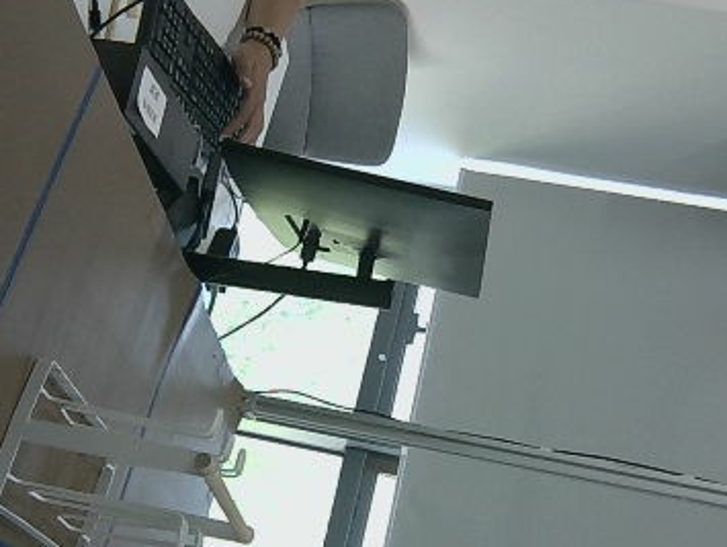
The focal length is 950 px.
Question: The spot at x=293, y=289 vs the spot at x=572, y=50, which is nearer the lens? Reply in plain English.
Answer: Between the spot at x=293, y=289 and the spot at x=572, y=50, the one closer to the camera is the spot at x=293, y=289.

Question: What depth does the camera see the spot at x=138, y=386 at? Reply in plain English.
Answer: The estimated depth of the spot at x=138, y=386 from the camera is 1.05 m.

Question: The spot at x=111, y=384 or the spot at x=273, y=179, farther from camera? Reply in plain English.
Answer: From the camera's viewpoint, the farther of the spot at x=111, y=384 and the spot at x=273, y=179 is the spot at x=273, y=179.

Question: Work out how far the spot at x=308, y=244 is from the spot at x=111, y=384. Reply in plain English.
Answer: The direct distance between the spot at x=308, y=244 and the spot at x=111, y=384 works out to 0.47 m.

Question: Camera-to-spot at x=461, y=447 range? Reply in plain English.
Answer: The spot at x=461, y=447 is at a depth of 1.46 m.

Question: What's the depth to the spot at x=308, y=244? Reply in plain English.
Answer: In camera coordinates, the spot at x=308, y=244 has a depth of 1.37 m.

